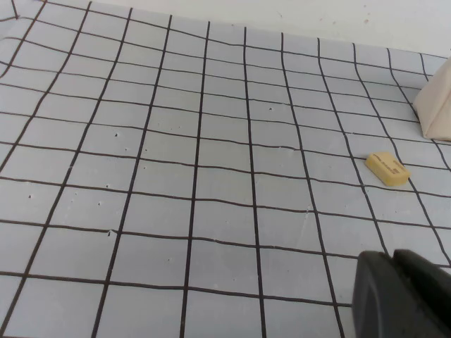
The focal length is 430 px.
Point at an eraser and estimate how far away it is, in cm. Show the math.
Location: (387, 168)
Endpoints: (372, 153), (403, 185)
Span in the image = √((403 − 372)² + (185 − 153)²) = 45 px
True span ≈ 4.2 cm
Depth = focal length × true span ÷ span in the image = 430 × 4.2 ÷ 45 = 40.1 cm
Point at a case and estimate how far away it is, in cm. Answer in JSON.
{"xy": [438, 112], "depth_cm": 45.5}
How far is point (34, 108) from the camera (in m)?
0.399
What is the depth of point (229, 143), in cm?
41.3
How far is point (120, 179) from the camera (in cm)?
35.3
